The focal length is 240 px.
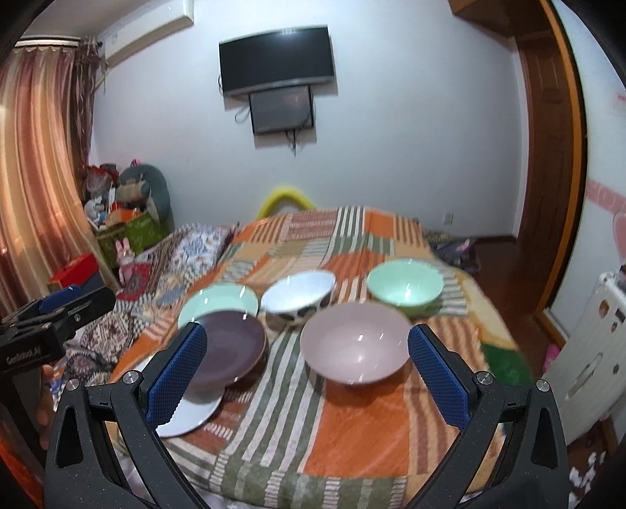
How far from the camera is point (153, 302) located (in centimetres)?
70.7

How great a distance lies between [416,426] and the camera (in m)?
0.208

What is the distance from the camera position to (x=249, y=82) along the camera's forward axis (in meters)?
1.197

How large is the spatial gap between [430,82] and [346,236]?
1.452 m

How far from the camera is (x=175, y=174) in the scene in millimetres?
1542

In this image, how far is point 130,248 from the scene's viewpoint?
0.925m

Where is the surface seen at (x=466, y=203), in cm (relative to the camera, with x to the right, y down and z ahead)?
(130.2, -46.6, 161.6)

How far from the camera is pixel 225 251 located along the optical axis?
0.904m

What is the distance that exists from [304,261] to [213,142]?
50.94 inches

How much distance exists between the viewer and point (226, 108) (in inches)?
52.83

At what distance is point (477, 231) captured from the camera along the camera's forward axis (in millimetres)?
1729

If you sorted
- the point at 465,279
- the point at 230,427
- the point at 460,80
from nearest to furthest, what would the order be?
the point at 230,427 → the point at 465,279 → the point at 460,80

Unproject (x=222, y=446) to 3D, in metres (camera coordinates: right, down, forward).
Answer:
(-0.107, 0.235, 0.225)

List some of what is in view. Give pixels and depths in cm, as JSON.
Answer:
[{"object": "striped cloth", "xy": [352, 431], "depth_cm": 23.3}, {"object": "green bowl", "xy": [405, 284], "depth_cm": 45.4}, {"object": "white bowl", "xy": [299, 296], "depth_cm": 48.7}, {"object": "pink bowl", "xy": [356, 345], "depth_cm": 35.0}]

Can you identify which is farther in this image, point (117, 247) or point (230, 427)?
point (117, 247)

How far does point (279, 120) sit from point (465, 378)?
1.579 m

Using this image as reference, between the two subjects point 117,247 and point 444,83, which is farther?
point 444,83

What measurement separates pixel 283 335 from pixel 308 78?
4.881ft
